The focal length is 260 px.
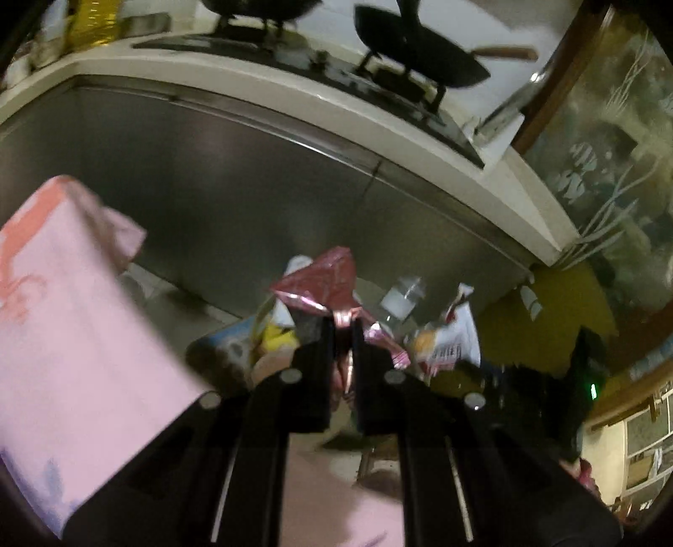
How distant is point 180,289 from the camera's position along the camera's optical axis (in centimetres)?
80.7

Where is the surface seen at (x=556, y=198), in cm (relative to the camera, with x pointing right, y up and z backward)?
(49.1, 15.4, -42.2)

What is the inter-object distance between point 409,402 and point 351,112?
12.50 inches

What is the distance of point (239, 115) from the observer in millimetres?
315

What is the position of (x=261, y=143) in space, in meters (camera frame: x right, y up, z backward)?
(-0.118, 0.184, -0.345)

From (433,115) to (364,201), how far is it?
0.244 meters

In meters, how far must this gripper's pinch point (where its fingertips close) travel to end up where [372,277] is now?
0.380

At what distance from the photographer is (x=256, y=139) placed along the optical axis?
34.1 centimetres

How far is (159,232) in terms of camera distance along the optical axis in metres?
0.544

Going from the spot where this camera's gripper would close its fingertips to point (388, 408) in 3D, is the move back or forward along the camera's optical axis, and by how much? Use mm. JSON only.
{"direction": "back", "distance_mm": 60}

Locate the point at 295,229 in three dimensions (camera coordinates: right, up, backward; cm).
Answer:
(-8.0, 6.5, -45.6)

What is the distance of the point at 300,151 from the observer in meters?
0.346

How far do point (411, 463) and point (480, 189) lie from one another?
361mm

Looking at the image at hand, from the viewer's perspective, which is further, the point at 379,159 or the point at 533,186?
the point at 533,186

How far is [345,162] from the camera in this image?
0.348 m

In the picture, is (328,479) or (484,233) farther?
(484,233)

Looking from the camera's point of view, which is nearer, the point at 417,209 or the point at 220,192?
the point at 417,209

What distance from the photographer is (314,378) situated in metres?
0.082

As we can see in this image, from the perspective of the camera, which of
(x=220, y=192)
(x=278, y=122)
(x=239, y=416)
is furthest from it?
(x=220, y=192)

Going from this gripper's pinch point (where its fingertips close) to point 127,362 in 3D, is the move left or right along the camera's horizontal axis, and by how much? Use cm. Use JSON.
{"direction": "left", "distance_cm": 16.5}

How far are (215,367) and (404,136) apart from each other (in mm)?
452

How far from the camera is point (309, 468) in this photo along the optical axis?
158 millimetres

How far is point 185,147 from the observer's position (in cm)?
36.2

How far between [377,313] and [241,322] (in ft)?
0.918

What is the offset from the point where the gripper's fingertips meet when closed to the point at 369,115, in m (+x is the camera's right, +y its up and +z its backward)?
(0.037, 0.226, -0.159)

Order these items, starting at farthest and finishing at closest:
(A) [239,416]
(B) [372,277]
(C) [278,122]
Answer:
(B) [372,277] → (C) [278,122] → (A) [239,416]

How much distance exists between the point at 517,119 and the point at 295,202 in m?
0.539
